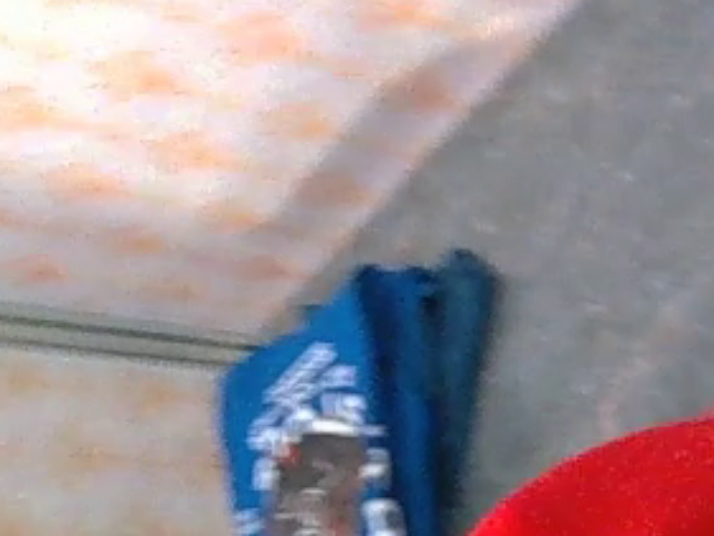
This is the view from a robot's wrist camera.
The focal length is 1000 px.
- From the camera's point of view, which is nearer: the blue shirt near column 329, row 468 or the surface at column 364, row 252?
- The blue shirt near column 329, row 468
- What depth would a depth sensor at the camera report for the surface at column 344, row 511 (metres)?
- 0.681 m
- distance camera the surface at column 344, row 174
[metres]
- 0.846 m
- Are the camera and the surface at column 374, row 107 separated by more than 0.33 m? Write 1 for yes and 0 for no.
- 1
